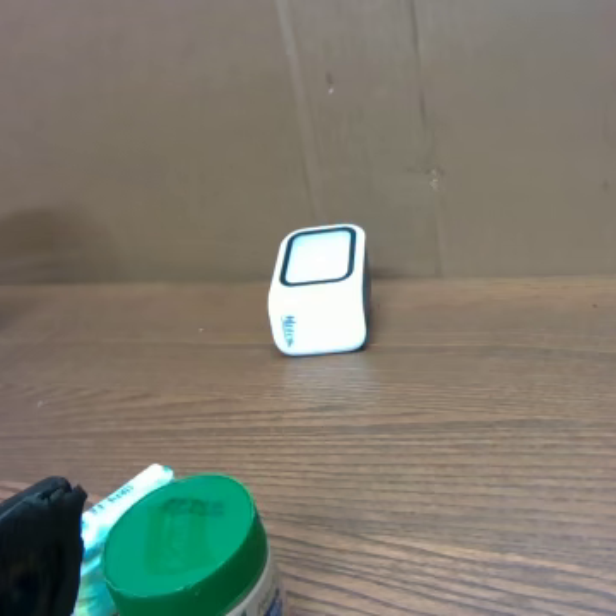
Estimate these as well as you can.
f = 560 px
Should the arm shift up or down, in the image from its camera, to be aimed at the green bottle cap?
down

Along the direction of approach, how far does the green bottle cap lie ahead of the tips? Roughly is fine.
9 cm

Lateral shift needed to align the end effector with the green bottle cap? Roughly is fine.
8 cm to the left

